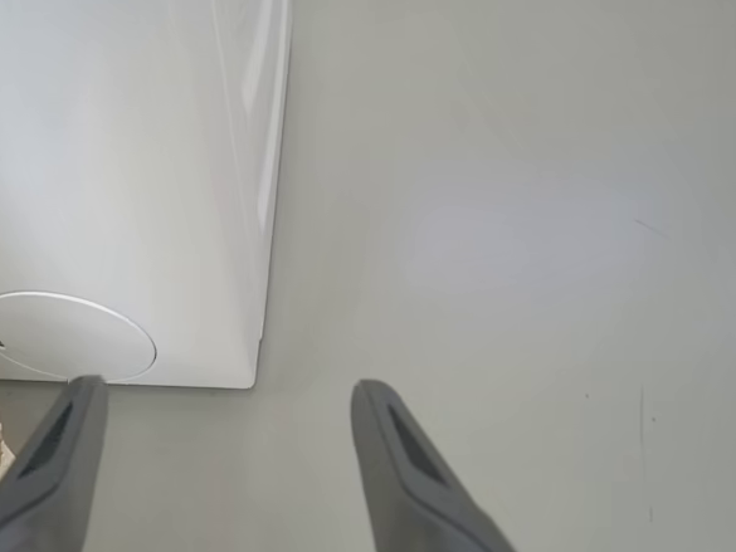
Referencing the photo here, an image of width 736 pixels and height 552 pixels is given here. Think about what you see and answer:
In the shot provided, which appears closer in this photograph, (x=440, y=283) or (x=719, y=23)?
(x=440, y=283)

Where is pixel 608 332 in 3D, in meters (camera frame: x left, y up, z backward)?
(-0.148, -0.037, -0.444)

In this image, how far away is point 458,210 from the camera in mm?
501

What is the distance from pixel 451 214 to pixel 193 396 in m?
0.237

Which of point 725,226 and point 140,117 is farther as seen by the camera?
point 725,226

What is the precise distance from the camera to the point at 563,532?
36.7 cm

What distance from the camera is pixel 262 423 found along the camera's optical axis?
0.389 metres

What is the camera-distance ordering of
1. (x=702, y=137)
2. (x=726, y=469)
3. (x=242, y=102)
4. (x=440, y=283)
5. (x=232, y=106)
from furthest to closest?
(x=702, y=137), (x=440, y=283), (x=726, y=469), (x=242, y=102), (x=232, y=106)

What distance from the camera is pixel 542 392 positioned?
1.362 feet

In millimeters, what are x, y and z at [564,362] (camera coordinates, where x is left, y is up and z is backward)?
(-118, -55, -428)

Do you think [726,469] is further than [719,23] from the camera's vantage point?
No

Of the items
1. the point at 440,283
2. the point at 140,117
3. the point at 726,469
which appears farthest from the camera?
the point at 440,283

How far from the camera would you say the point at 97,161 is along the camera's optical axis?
0.216m

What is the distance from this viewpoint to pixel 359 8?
65.9 centimetres

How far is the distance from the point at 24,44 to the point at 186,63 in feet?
0.166

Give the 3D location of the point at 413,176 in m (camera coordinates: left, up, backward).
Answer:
(-0.033, 0.078, -0.520)

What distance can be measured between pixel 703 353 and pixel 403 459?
0.405 meters

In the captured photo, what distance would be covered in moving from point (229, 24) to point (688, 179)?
0.407 meters

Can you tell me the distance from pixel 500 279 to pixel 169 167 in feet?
0.965

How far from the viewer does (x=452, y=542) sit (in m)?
0.074

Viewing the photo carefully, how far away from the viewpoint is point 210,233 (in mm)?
253

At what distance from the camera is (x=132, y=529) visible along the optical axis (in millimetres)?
342

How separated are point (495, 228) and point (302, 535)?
0.855ft
